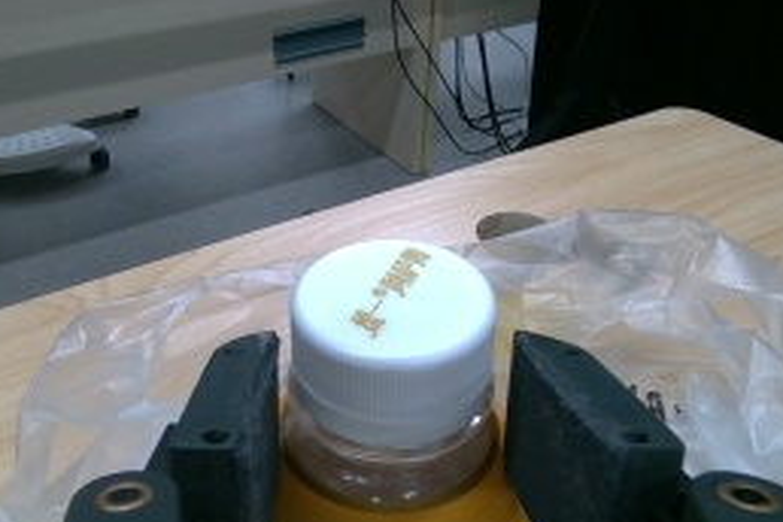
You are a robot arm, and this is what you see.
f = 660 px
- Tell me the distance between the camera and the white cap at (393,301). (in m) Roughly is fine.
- ~0.08 m
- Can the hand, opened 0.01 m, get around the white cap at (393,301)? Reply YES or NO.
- NO
